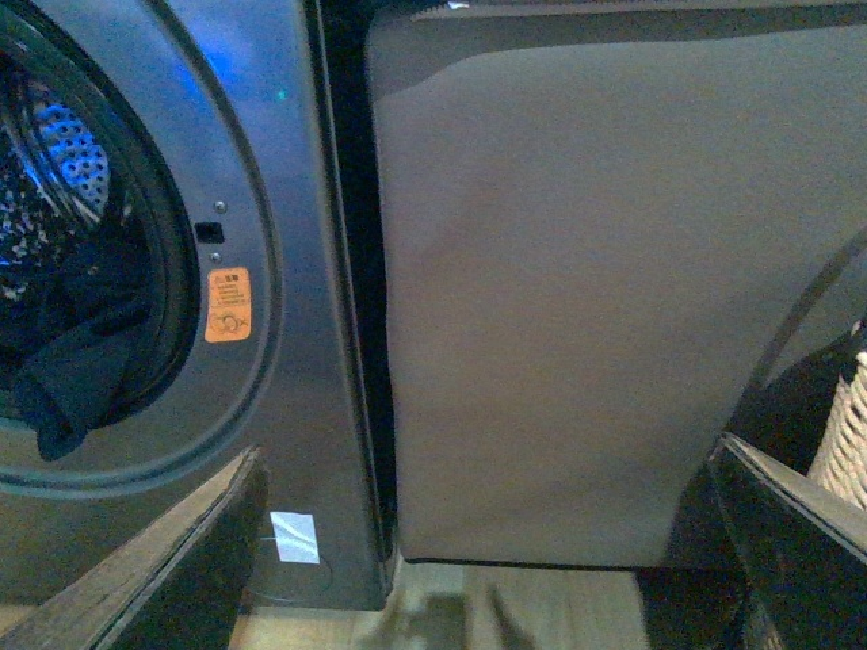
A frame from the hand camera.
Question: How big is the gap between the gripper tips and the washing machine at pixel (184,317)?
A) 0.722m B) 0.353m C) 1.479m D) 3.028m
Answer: B)

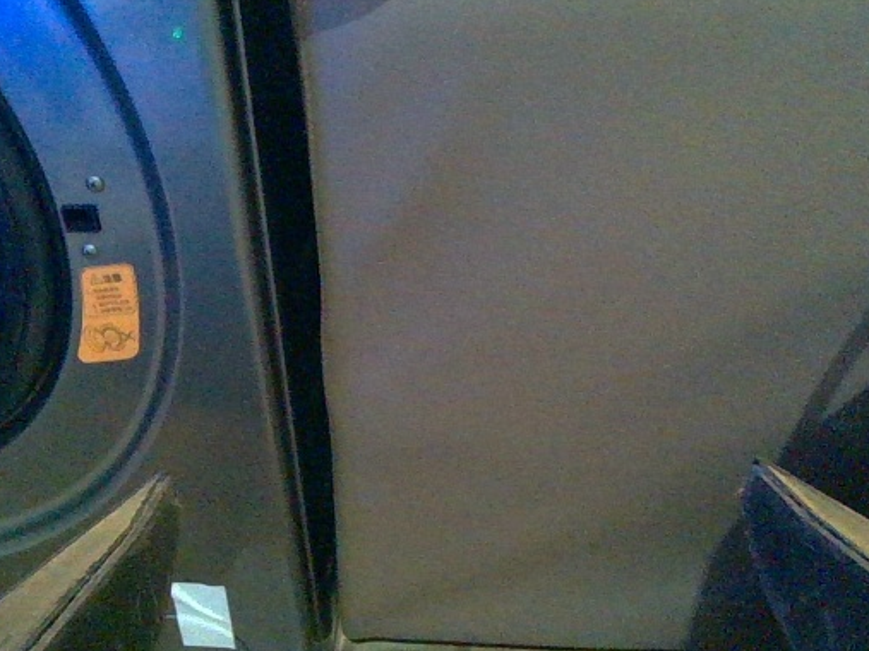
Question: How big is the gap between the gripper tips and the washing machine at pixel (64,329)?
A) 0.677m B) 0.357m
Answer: B)

